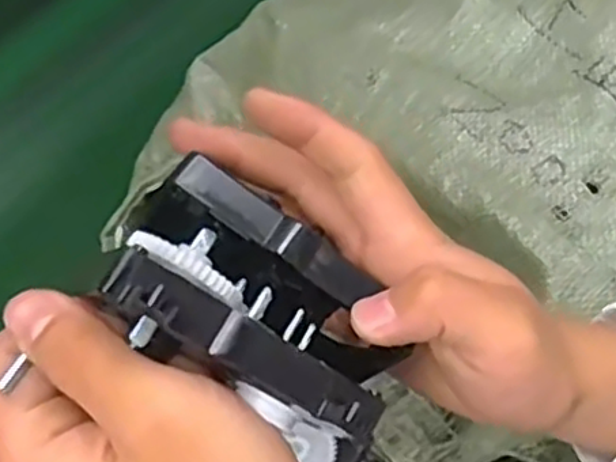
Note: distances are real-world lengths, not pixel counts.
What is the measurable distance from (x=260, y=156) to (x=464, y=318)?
0.095 m

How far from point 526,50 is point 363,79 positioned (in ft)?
0.337

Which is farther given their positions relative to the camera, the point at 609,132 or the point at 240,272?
the point at 609,132

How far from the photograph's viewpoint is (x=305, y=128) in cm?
27.1

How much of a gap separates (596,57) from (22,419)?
1.203ft

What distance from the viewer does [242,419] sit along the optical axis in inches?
9.87

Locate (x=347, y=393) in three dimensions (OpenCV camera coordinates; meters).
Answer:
(0.013, 0.053, 0.265)

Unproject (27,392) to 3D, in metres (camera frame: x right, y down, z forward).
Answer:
(-0.084, 0.049, 0.262)

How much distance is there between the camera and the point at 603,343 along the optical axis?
1.002ft

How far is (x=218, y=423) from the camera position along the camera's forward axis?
9.66 inches

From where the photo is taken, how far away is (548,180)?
1.428 ft

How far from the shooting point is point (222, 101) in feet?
1.864

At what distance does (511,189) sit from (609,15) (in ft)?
0.451

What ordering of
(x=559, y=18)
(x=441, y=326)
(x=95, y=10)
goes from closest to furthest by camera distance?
1. (x=441, y=326)
2. (x=559, y=18)
3. (x=95, y=10)

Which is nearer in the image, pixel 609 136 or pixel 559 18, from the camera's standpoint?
pixel 609 136

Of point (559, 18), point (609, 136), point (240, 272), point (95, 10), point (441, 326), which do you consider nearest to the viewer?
point (441, 326)

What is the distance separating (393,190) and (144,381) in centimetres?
10.0

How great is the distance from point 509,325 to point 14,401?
0.506 ft

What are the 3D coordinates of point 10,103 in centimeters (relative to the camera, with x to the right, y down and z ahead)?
(-24.0, -10.5, 69.6)

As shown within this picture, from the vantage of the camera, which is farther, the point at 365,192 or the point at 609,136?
the point at 609,136

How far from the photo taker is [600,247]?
0.409m

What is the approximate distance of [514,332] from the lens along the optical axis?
25.5 cm

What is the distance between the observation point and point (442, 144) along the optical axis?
45.2 cm
